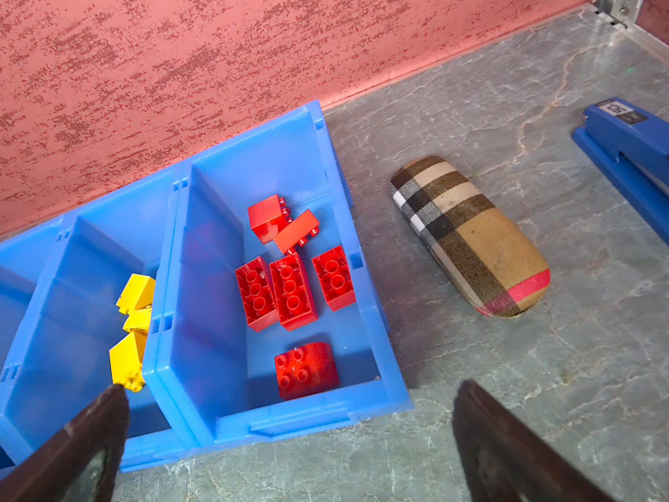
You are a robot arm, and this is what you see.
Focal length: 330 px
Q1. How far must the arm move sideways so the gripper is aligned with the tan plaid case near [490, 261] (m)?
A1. 0.158 m right.

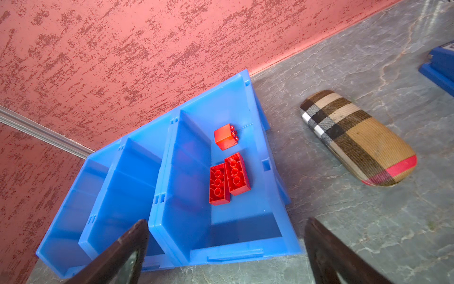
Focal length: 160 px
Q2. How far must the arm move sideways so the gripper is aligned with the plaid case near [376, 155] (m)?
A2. 0.180 m right.

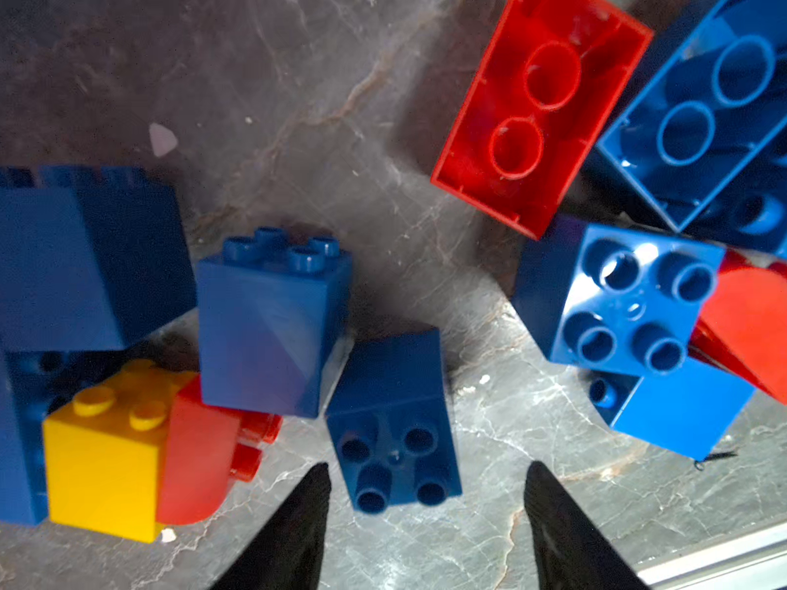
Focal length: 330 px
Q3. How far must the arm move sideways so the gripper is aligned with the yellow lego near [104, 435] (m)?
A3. 0.093 m left.

